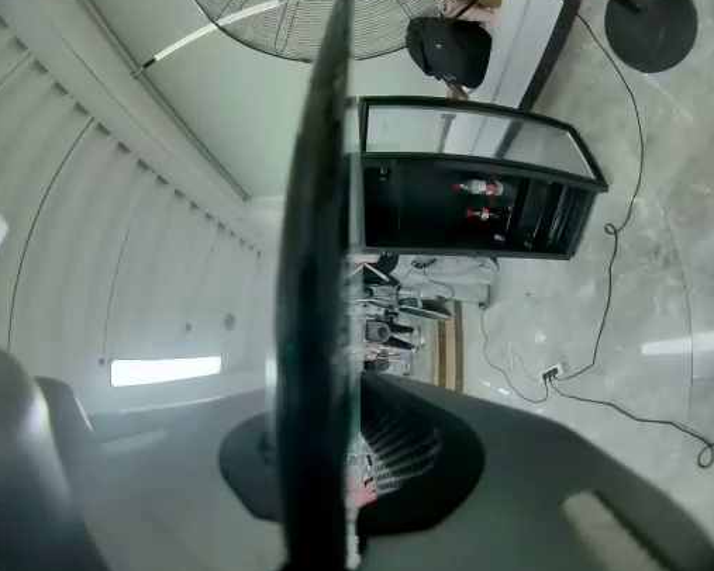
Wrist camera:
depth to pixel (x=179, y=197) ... 165 cm
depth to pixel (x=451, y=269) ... 156 cm
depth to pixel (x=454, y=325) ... 227 cm
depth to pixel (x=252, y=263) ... 307 cm
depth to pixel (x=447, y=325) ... 243 cm
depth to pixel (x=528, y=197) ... 74 cm
